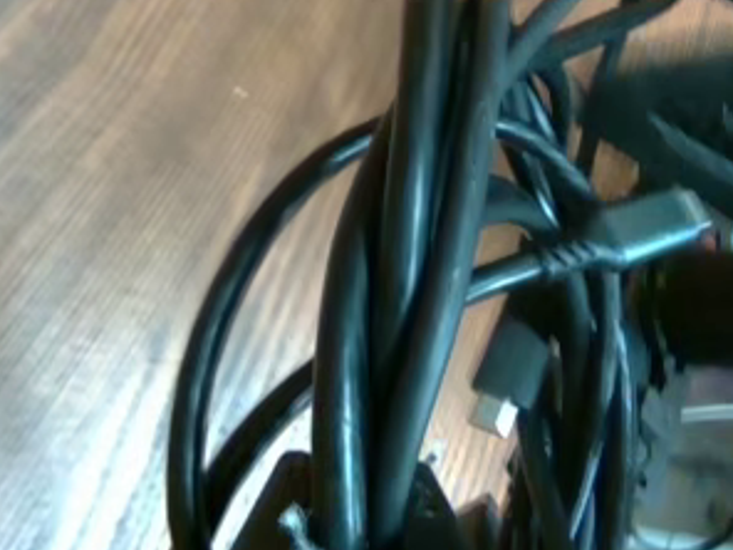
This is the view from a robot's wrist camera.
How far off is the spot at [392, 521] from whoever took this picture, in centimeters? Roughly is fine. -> 8 centimeters
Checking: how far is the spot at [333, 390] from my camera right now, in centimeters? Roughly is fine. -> 9 centimeters
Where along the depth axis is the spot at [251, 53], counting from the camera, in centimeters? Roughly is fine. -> 29 centimeters
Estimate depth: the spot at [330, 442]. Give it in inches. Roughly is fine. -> 3 inches
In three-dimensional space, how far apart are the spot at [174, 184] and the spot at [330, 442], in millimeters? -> 206 millimeters
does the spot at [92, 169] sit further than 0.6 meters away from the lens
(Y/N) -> N
